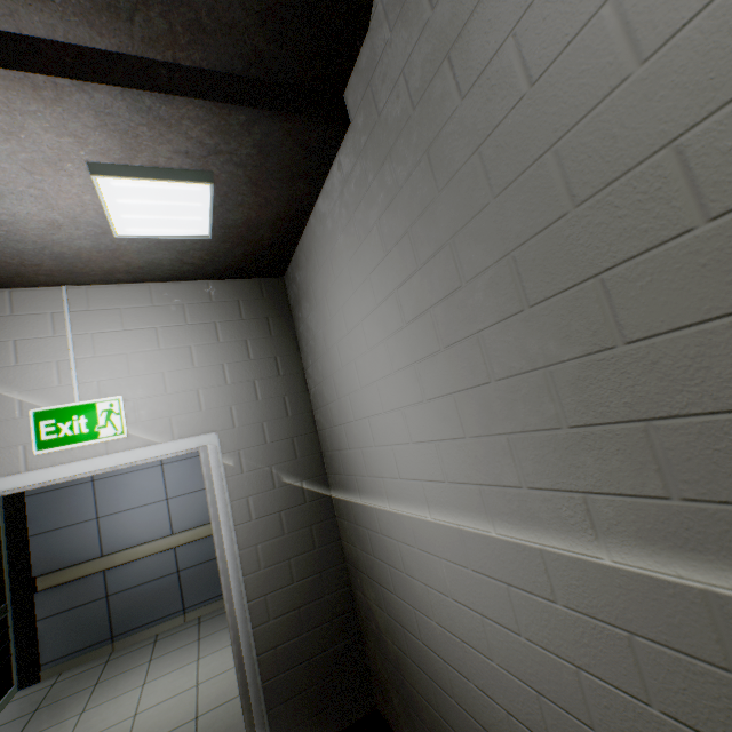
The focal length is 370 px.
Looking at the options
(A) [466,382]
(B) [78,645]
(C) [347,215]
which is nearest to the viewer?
(A) [466,382]

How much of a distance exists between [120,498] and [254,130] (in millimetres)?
5202

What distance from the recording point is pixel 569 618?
3.41ft

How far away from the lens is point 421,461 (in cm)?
161

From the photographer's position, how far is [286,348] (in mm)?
3000

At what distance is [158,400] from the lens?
8.34 feet

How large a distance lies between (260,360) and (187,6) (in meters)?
2.03

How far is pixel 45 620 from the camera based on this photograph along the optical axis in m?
4.39

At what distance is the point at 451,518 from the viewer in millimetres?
1477

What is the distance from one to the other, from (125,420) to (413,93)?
2.47 meters

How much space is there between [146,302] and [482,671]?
2913mm

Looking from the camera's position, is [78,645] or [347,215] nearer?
[347,215]

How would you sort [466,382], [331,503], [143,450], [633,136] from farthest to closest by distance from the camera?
[331,503] → [143,450] → [466,382] → [633,136]

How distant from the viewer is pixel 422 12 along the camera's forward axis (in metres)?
1.20

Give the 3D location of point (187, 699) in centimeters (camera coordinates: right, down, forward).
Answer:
(-159, 296, 325)

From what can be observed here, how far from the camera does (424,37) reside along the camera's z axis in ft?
3.95

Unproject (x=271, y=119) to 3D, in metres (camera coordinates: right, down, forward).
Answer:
(-0.41, -1.08, 1.60)

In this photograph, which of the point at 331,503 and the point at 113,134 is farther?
the point at 331,503

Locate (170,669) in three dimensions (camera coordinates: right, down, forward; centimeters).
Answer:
(-203, 316, 381)

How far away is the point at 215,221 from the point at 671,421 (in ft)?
7.60

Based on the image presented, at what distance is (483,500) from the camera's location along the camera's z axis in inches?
50.7

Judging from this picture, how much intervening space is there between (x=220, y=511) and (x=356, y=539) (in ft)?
3.01
